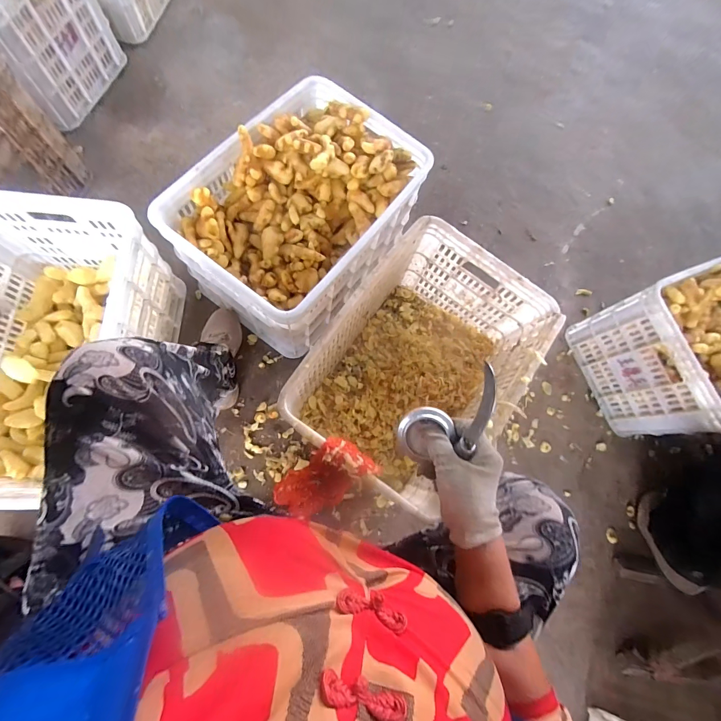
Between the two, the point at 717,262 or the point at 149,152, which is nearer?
the point at 717,262

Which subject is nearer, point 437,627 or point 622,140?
point 437,627

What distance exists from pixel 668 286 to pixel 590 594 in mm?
734

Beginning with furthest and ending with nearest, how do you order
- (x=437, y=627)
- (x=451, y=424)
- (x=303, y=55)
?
(x=303, y=55), (x=451, y=424), (x=437, y=627)

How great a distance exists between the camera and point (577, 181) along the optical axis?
44.19 inches

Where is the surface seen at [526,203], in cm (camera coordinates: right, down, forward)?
(54.5, -51.5, 110.9)

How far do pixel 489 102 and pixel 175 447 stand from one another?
1.387m

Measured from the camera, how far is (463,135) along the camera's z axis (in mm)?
1097

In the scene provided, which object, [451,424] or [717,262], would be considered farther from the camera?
[717,262]

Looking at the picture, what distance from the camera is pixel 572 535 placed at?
39.5 cm

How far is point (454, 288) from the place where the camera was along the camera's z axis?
0.849 m

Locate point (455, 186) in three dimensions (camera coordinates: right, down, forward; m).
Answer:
(0.301, -0.548, 1.064)

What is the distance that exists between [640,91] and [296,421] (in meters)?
1.630

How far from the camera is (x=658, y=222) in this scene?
1.109m

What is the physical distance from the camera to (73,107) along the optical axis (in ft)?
3.664

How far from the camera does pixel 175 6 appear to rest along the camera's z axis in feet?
4.283

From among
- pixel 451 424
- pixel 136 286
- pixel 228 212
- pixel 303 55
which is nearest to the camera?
pixel 451 424

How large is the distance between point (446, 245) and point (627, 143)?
3.092ft

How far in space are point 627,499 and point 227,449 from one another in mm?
1022

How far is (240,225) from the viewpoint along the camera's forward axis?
0.805 metres

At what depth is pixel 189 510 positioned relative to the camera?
0.315 m

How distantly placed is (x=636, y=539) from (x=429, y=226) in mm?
907

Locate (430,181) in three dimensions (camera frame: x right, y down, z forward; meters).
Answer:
(0.230, -0.585, 1.106)
